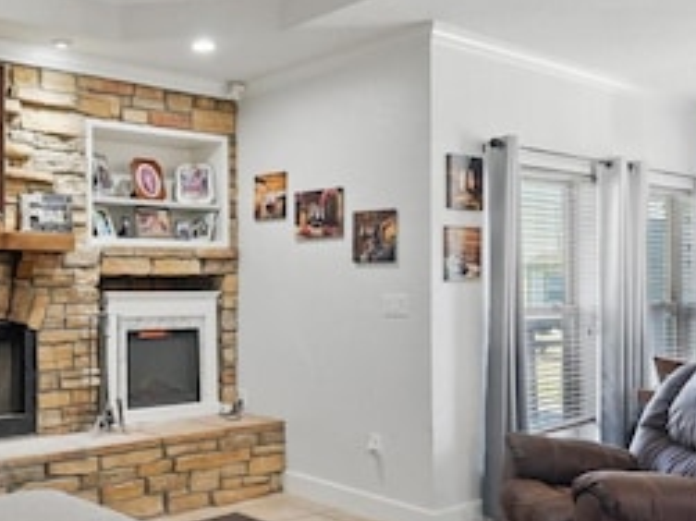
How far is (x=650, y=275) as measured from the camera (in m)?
6.27

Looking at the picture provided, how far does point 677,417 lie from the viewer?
3.90m

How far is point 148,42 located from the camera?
4.29 m

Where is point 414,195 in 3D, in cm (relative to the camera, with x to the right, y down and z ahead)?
(30, -33, 444)

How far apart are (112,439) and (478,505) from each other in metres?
1.99

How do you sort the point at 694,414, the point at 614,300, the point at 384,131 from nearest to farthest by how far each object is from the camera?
the point at 694,414 → the point at 384,131 → the point at 614,300

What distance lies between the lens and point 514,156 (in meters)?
4.67

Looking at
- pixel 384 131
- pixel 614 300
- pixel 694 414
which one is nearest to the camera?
pixel 694 414

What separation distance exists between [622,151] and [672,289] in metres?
1.20

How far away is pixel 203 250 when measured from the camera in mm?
5115

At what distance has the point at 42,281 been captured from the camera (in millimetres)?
4262

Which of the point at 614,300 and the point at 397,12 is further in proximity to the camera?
the point at 614,300

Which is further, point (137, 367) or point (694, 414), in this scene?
point (137, 367)

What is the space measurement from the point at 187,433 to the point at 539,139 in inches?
105

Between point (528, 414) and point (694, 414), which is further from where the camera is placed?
point (528, 414)

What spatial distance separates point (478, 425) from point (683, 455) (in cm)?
112

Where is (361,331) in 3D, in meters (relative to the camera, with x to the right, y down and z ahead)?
(0.04, 0.40, 4.65)

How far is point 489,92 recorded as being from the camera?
188 inches

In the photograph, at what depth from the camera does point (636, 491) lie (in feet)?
10.1

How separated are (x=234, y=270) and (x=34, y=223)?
1519 millimetres

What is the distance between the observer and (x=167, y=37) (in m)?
4.27

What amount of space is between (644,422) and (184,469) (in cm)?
229

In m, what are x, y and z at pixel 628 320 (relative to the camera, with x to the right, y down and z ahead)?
(1.62, 0.38, 5.47)
